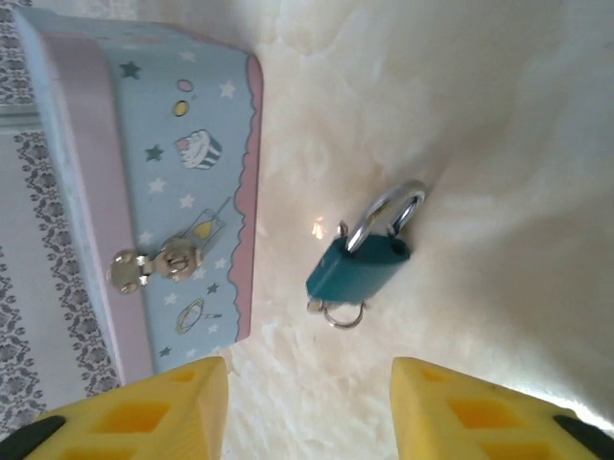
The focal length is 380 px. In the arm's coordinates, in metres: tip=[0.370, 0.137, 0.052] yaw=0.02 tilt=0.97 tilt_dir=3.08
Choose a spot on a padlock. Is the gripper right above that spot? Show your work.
Padlock: pixel (361, 259)
Where the gripper would land: (423, 318)
Offset right in the picture ≈ -0.013 m
Offset up in the picture ≈ 0.020 m
Picture right, in the arm's axes = (cos(yaw), sin(yaw)) = (cos(0.02), sin(0.02)) = (1.000, 0.020)
Picture up, in the arm's axes = (-sin(yaw), cos(yaw)) = (-0.020, 1.000)
Move = offset right * picture right + offset up * picture up = -0.013 * (1.000, 0.020) + 0.020 * (-0.020, 1.000) = (-0.013, 0.020) m
Target = tip + move = (0.370, 0.137) + (-0.013, 0.020) = (0.357, 0.157) m
Distance to move = sqrt((-0.013)^2 + 0.020^2) = 0.024 m
Lined up (within 0.02 m)? 0.024 >= 0.02, so no
